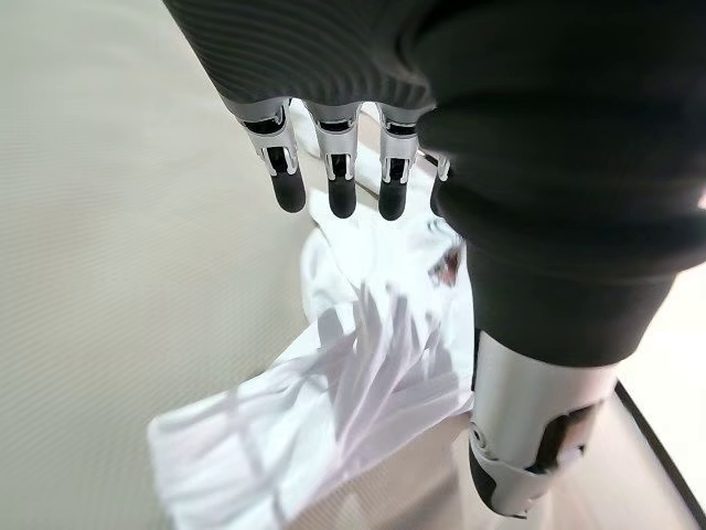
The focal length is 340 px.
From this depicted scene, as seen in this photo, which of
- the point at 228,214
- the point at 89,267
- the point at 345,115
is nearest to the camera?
the point at 345,115

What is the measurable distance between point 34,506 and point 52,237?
0.370 ft

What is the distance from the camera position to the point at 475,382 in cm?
7.5

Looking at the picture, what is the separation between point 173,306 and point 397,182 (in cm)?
12.9

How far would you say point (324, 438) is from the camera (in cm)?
16.3

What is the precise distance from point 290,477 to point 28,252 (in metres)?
0.153

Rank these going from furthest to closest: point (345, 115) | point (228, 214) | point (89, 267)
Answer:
point (228, 214)
point (89, 267)
point (345, 115)

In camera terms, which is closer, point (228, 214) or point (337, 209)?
point (337, 209)

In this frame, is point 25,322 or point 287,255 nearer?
point 25,322

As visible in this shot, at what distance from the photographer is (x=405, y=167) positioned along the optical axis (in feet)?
0.483

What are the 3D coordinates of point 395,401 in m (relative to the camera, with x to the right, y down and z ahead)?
(0.016, 0.064, 0.187)

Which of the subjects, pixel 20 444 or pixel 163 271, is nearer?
pixel 20 444

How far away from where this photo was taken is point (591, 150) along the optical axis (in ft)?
0.139

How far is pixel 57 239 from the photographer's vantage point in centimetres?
16.1

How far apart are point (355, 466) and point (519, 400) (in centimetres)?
12.8

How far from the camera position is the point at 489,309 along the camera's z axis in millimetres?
62

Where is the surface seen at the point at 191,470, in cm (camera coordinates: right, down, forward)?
(-7.1, 7.6, 13.9)

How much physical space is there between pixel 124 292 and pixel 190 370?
50 mm

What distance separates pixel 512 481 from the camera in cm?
7.4

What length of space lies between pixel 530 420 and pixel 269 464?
125mm

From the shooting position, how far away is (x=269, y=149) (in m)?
0.129

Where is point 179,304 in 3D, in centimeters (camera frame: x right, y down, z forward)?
(-9.7, 1.1, 17.9)

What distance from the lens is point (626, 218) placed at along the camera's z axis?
0.046 m
